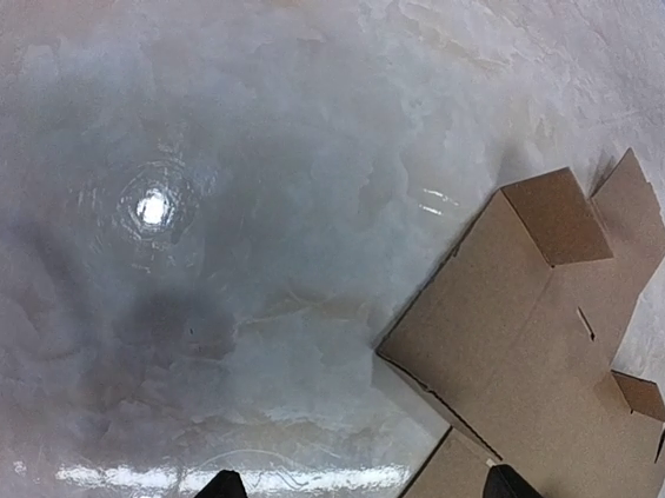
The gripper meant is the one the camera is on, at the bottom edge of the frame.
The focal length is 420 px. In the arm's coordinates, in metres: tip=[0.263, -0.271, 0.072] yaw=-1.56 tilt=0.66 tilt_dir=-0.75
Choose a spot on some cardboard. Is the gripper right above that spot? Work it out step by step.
Cardboard: pixel (507, 340)
Spot straight below the gripper: (283, 418)
Error right in the image ≈ 0.117 m
Error up in the image ≈ 0.020 m
Image right, in the arm's axes = (cos(yaw), sin(yaw)) = (cos(-1.56), sin(-1.56)) = (0.011, -1.000)
Image up, in the arm's axes = (-sin(yaw), cos(yaw)) = (1.000, 0.011)
Move = error right * image right + error up * image up = 0.117 * (0.011, -1.000) + 0.020 * (1.000, 0.011) = (0.021, -0.117) m
New position = tip + move = (0.263, -0.271) + (0.021, -0.117) = (0.284, -0.388) m
Distance to move = sqrt(0.021^2 + (-0.117)^2) = 0.119 m
Lined up (within 0.02 m)? 0.119 >= 0.02, so no
